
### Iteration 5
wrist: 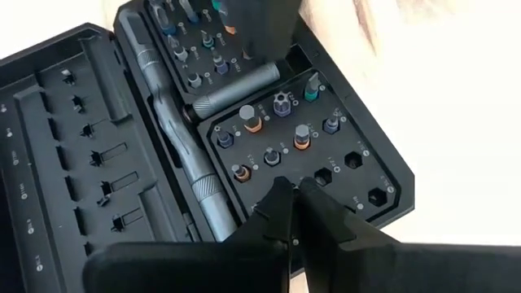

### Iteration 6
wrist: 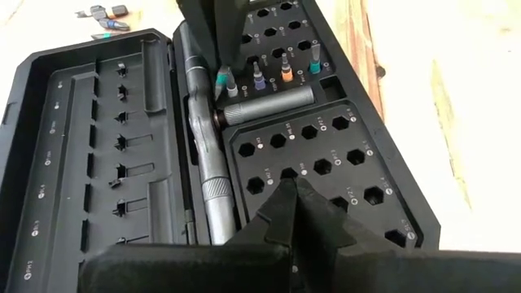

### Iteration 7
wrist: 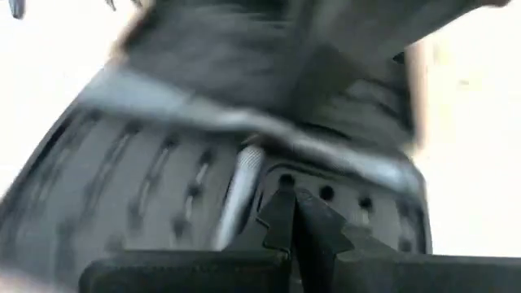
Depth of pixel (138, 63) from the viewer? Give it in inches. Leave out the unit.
5.5

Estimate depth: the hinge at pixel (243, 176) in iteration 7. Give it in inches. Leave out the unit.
4.5

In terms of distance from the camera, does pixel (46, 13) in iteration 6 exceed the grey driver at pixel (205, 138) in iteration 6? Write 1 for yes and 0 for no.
1

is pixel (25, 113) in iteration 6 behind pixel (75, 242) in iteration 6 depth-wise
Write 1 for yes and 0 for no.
1

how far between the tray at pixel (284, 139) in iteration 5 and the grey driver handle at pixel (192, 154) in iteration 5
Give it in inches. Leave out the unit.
1.7

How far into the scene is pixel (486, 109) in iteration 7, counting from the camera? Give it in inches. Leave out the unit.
6.5

